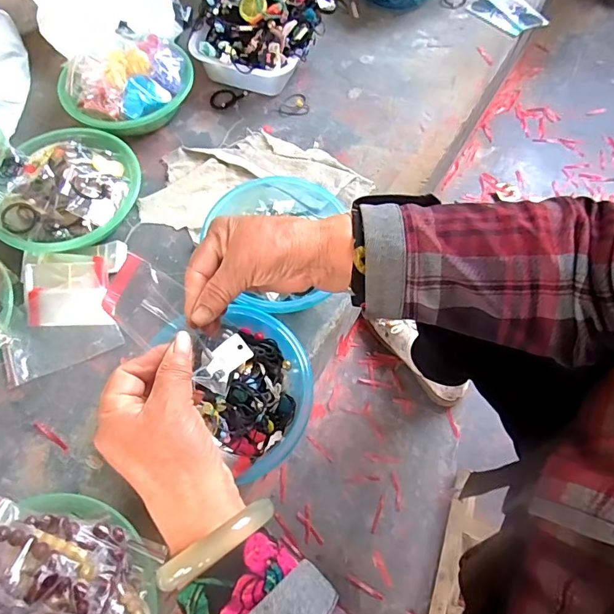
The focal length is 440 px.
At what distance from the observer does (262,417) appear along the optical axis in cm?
56.7

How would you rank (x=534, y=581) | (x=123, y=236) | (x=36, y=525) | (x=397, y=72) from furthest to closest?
1. (x=397, y=72)
2. (x=123, y=236)
3. (x=36, y=525)
4. (x=534, y=581)

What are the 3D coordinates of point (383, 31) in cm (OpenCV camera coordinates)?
(16.8, -60.8, 97.1)

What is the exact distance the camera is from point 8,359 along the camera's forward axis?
2.057 ft

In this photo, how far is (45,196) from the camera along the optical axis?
670mm

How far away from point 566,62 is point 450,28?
0.456 metres

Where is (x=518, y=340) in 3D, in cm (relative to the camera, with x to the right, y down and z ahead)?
(15.9, 2.5, 34.3)

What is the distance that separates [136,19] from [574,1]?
4.140 feet

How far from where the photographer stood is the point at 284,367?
0.591 metres

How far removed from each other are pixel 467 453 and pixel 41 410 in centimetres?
68.0

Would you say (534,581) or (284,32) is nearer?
(534,581)

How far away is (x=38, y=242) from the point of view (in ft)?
2.099

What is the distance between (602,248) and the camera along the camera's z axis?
29.9 cm

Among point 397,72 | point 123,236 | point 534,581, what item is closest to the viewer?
point 534,581

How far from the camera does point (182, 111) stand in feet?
2.794

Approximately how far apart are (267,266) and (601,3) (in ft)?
5.243

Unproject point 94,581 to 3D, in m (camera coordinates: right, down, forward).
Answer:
(-0.215, 0.277, 0.443)

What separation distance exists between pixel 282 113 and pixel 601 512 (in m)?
0.817

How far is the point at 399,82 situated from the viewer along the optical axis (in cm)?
90.2

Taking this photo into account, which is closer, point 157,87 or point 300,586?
point 300,586

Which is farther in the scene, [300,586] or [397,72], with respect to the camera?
[397,72]

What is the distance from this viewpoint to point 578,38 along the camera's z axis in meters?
1.249

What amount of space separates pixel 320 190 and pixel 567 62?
981 mm
